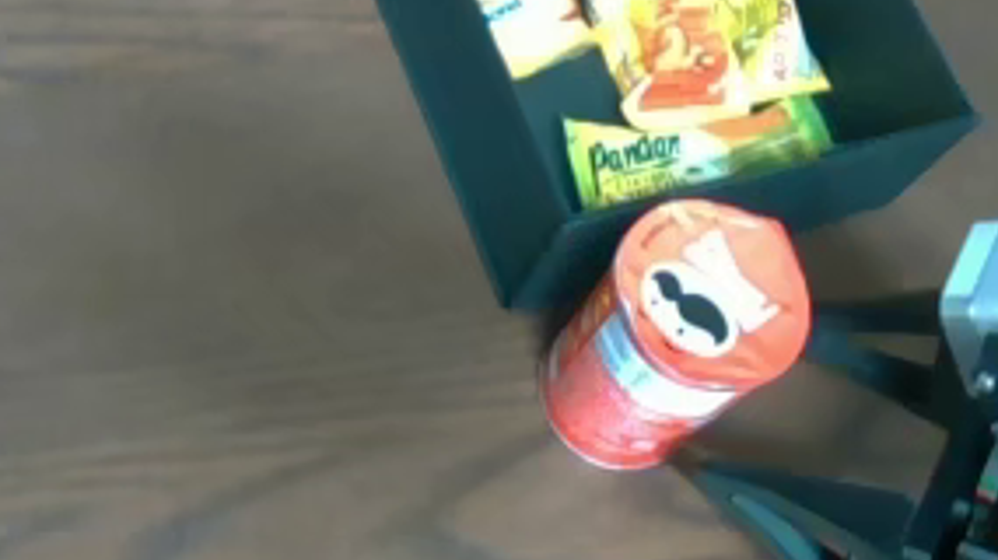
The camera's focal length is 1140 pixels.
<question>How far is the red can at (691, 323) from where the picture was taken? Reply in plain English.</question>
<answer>Looking through the camera, the red can at (691, 323) is about 37.4 cm away.</answer>
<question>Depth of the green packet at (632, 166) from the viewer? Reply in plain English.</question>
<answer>Looking through the camera, the green packet at (632, 166) is about 48.6 cm away.</answer>
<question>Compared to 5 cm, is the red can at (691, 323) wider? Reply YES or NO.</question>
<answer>YES</answer>
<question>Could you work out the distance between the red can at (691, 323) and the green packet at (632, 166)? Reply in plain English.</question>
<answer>Measured in 3D, the distance from the red can at (691, 323) to the green packet at (632, 166) is 13.4 cm.</answer>
